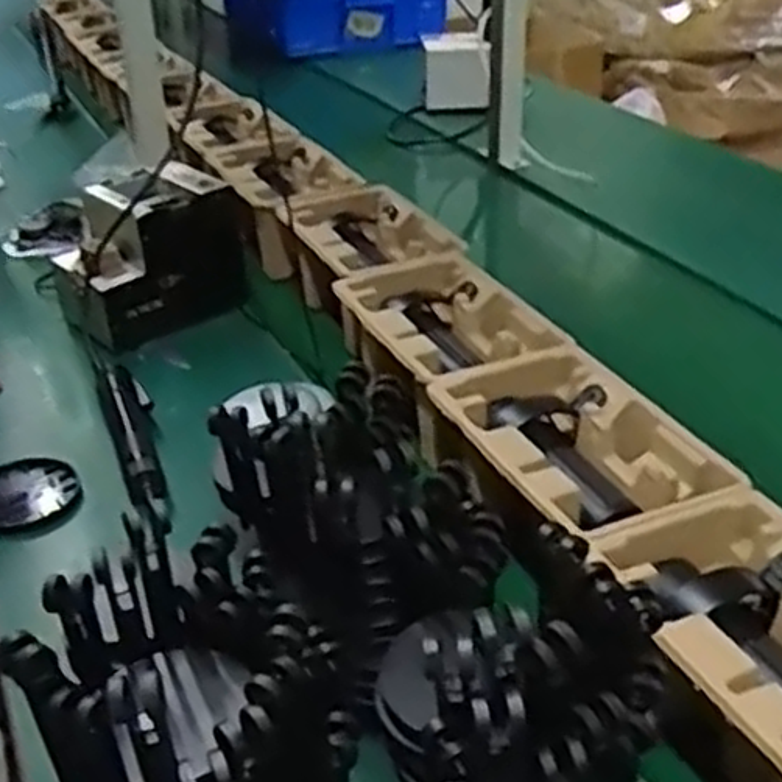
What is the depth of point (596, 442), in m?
0.779
